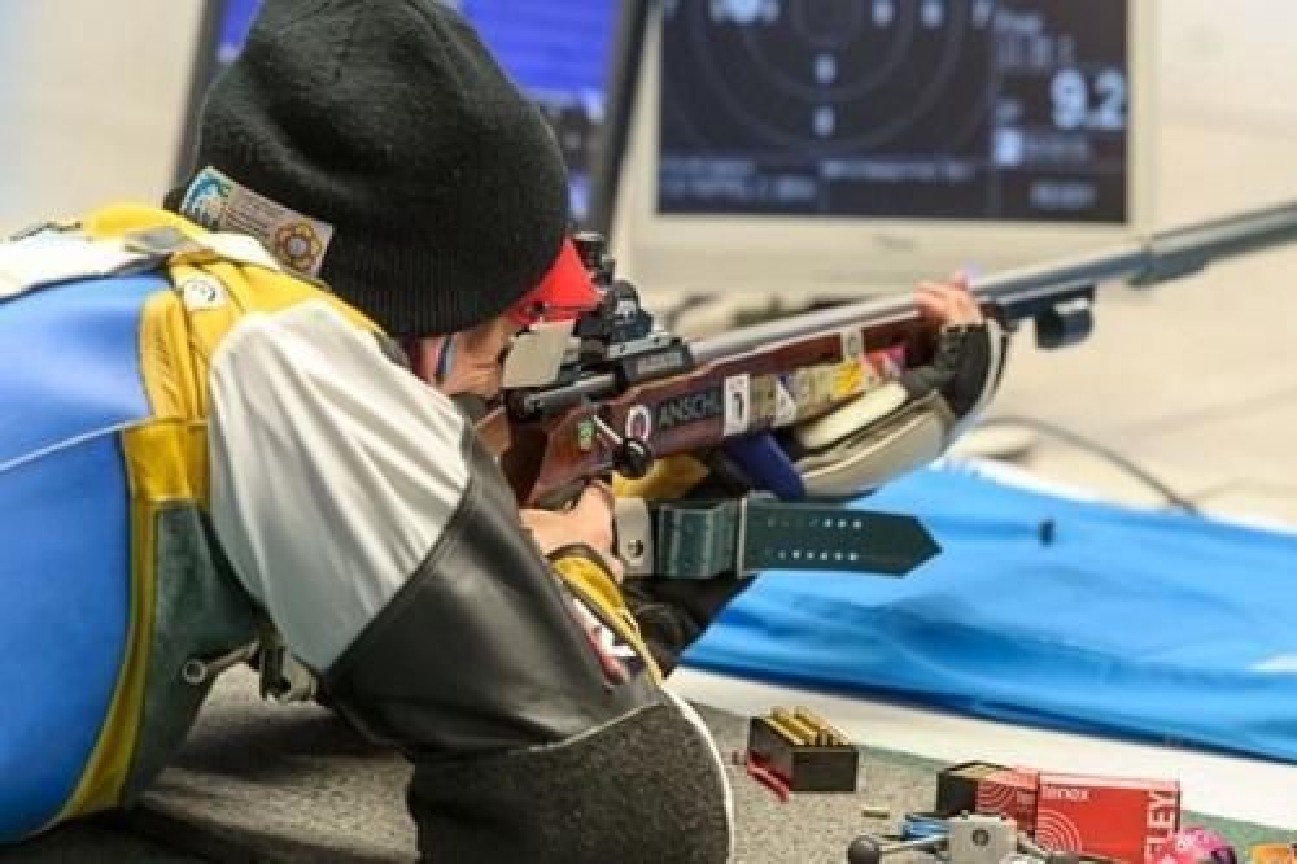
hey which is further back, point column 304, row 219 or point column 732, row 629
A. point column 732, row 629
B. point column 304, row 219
A
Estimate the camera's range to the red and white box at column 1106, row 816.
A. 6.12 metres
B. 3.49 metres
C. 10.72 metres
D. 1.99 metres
D
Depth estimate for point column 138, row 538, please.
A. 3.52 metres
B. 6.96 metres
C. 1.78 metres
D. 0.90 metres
C
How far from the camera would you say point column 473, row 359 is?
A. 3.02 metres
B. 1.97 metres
B
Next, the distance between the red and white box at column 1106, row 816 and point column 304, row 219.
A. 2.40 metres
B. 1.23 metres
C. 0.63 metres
C
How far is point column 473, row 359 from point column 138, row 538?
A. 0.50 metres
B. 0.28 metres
B
